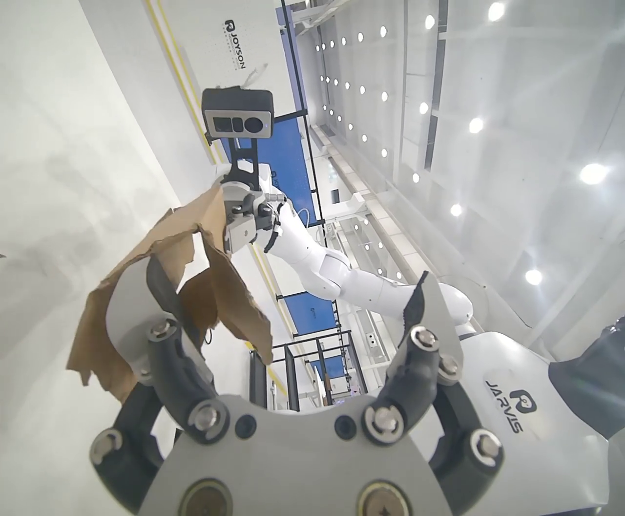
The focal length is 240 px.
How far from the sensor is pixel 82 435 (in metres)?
0.20

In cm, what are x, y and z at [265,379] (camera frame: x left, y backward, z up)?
(36.3, -256.6, -129.6)

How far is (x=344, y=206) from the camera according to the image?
22.605 ft

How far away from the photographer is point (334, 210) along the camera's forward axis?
6902 millimetres

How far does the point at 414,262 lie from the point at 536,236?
2.44 metres

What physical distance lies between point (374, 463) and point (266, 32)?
2893mm

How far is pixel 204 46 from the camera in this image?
201.9 centimetres

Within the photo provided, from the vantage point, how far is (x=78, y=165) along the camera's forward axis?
0.917ft

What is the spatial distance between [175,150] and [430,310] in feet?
7.30

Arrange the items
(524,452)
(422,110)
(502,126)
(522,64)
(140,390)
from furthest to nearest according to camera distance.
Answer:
1. (422,110)
2. (502,126)
3. (522,64)
4. (524,452)
5. (140,390)

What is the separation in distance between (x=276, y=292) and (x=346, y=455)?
4242 mm

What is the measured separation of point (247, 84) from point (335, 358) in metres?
3.77

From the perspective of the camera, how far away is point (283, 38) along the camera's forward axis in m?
2.11

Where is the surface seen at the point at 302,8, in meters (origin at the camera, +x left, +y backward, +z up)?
(-0.079, -4.964, 5.823)

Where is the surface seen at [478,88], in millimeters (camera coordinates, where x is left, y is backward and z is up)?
(-2892, -3488, 2784)

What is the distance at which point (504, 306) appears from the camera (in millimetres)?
4093

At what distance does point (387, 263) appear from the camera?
6.36 m

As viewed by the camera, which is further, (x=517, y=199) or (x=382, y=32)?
(x=382, y=32)

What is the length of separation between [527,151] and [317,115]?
586.3 centimetres

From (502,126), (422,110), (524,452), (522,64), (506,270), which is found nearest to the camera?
(524,452)

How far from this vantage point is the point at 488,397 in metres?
0.32

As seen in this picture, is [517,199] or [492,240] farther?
[492,240]

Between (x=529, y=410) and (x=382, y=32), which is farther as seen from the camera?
(x=382, y=32)
